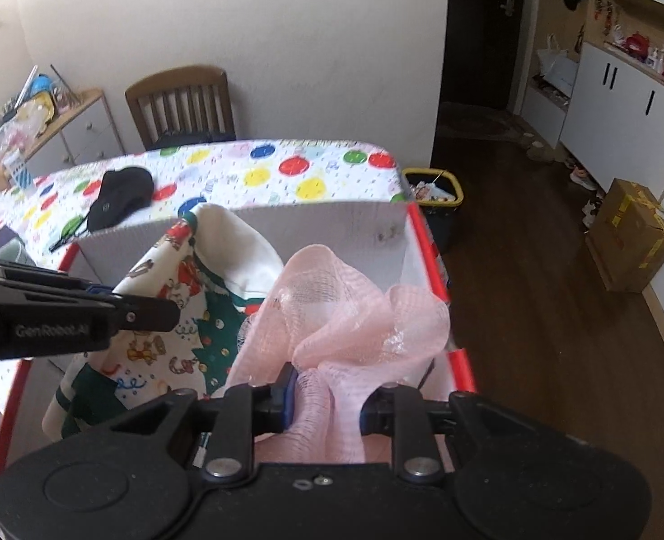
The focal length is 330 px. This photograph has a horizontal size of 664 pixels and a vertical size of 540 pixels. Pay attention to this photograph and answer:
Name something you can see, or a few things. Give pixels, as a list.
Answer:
- pink mesh bath pouf (353,313)

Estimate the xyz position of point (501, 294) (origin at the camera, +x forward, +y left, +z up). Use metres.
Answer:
(1.199, -0.664, -0.086)

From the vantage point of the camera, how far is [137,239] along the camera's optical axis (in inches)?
9.11

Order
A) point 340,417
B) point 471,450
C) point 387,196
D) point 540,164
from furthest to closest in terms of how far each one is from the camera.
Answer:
1. point 540,164
2. point 387,196
3. point 340,417
4. point 471,450

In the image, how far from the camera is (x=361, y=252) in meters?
0.258

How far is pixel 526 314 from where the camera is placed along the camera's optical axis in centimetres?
112.9

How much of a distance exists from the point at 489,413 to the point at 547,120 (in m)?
2.706

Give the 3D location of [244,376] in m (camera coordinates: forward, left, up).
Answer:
(0.123, 0.034, -0.041)

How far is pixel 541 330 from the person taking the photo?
1.077 meters

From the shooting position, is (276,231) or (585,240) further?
(585,240)

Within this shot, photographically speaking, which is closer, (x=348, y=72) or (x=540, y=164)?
(x=348, y=72)

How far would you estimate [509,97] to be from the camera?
7.689ft

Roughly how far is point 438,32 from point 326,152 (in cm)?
82.2

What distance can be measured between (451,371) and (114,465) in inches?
5.63

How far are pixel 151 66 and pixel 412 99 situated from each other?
0.959 metres

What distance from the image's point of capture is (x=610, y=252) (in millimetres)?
1176

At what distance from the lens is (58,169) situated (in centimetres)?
79.9

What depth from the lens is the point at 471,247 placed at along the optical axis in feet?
4.495
